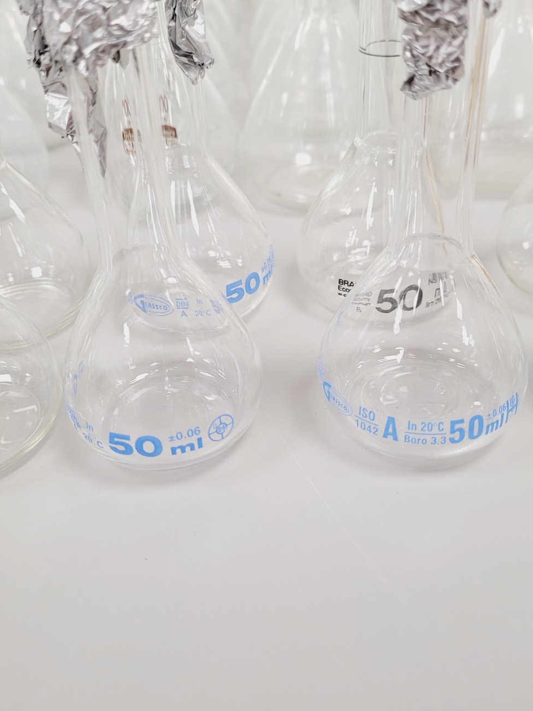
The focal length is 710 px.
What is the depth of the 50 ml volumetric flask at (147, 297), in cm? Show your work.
Edge pixels: (145, 43), (145, 468)
Physical span ≈ 8.6 cm
Apparent span = 468 − 43 = 425 px
Distance from the camera = focal length × physical span ÷ apparent span = 710 × 8.6 ÷ 425 = 14.4 cm
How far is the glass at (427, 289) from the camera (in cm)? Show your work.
Edge pixels: (470, 2), (516, 411)
Physical span ≈ 8.0 cm
Apparent span = √((516 − 470)² + (411 − 2)²) = 412 px
Distance from the camera = focal length × physical span ÷ apparent span = 710 × 8.0 ÷ 412 = 13.8 cm
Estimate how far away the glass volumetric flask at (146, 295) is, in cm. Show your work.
Edge pixels: (70, 70), (209, 456)
Physical span ≈ 8.3 cm
Apparent span = √((209 − 70)² + (456 − 70)²) = 410 px
Distance from the camera = focal length × physical span ÷ apparent span = 710 × 8.3 ÷ 410 = 14.4 cm
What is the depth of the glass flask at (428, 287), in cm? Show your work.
Edge pixels: (471, 0), (517, 412)
Physical span ≈ 8.1 cm
Apparent span = √((517 − 471)² + (412 − 0)²) = 415 px
Distance from the camera = focal length × physical span ÷ apparent span = 710 × 8.1 ÷ 415 = 13.9 cm
